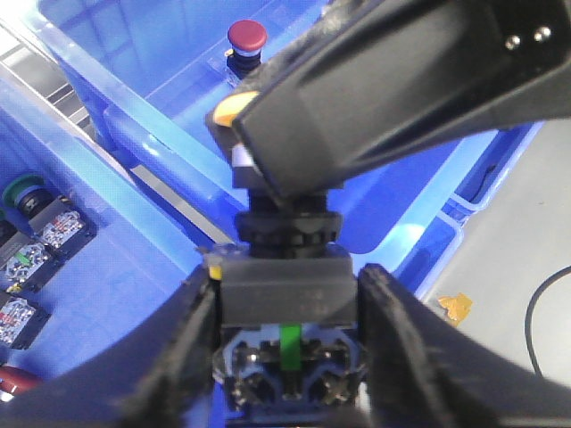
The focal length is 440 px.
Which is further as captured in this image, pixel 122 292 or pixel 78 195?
pixel 122 292

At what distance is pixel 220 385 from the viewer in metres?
0.110

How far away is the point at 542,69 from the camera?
0.090 metres

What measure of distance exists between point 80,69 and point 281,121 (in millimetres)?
249

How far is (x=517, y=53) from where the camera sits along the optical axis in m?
0.090

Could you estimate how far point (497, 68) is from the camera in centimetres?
9.0

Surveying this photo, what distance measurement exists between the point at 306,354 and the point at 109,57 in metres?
0.376

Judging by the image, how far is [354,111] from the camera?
87mm

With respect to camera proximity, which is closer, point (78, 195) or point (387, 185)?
point (78, 195)

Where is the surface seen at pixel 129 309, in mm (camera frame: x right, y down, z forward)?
(-134, 99, 378)

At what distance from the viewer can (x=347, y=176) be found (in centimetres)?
9.0

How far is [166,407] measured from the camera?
2.68 inches

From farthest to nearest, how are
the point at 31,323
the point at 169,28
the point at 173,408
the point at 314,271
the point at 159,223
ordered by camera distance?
the point at 169,28
the point at 31,323
the point at 159,223
the point at 314,271
the point at 173,408

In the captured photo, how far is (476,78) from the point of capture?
90 millimetres

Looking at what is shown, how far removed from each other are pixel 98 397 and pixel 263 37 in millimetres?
409

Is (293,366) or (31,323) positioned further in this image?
(31,323)

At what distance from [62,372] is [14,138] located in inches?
7.57

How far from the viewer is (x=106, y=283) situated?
386 mm

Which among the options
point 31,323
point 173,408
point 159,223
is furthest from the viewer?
point 31,323

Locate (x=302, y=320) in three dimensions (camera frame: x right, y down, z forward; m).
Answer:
(0.004, 0.029, 0.101)

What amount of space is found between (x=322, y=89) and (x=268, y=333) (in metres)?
0.056

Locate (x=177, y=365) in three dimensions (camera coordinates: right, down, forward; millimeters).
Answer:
(-18, 28, 73)
